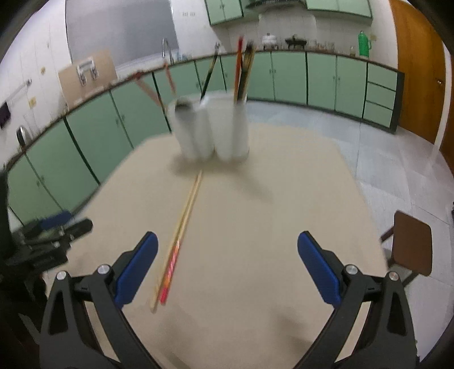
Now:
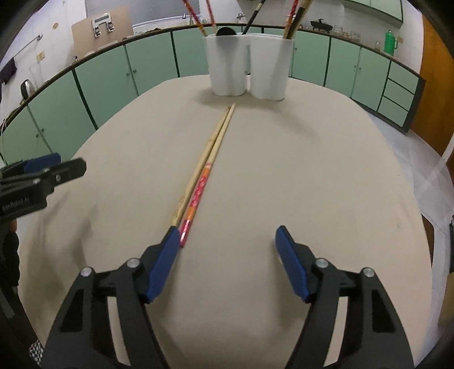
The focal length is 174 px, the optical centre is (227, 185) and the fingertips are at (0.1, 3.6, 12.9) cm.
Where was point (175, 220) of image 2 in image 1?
[158, 289]
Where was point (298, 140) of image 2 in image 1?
[251, 207]
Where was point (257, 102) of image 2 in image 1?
[222, 165]
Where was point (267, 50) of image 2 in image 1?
[222, 118]
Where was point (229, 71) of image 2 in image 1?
[193, 140]
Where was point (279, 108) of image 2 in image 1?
[241, 168]
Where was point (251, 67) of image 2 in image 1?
[212, 133]
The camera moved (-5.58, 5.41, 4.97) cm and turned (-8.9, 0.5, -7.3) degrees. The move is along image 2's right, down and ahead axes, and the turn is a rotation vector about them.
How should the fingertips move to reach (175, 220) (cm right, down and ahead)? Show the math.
In image 1: (158, 289)
Lens distortion: too large to triangulate
Depth by eye ≈ 13.5 cm
Right of the camera ≈ -4.2 cm
Down from the camera ≈ 2.9 cm
Offset = (right, down, depth) - fingertips = (-4.2, 2.9, 13.5) - (0.1, 3.6, 12.9) = (-4.3, -0.7, 0.6) cm
Would the fingertips close on that exact spot? maybe
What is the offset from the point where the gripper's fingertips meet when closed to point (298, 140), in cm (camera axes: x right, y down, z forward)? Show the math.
In image 1: (251, 207)
Lens distortion: too large to triangulate
Depth by eye ≈ 20.1 cm
Right of the camera ≈ 8.8 cm
Down from the camera ≈ -5.6 cm
Offset = (right, down, depth) - fingertips = (8.8, -5.6, 20.1) - (0.1, 3.6, 12.9) = (8.7, -9.2, 7.2) cm
Would the fingertips close on that exact spot? no
